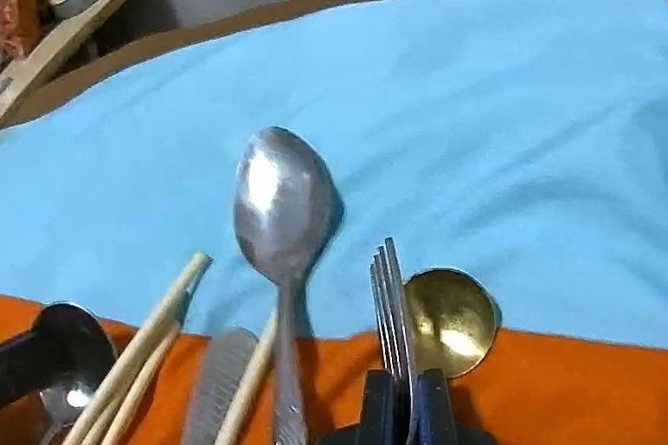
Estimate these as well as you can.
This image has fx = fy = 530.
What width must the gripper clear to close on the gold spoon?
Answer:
2.2 centimetres
